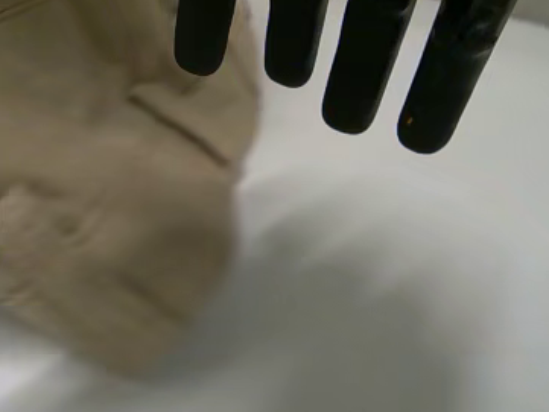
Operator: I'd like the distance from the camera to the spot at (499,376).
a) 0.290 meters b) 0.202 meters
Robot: a
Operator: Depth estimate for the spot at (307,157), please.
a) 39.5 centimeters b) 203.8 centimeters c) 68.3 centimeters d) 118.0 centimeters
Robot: a
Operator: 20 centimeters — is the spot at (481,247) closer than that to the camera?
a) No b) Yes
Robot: a
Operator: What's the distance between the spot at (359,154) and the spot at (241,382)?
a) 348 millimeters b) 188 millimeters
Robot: b
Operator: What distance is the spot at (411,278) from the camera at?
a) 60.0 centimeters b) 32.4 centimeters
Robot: b
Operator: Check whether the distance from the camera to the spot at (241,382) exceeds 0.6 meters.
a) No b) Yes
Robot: a
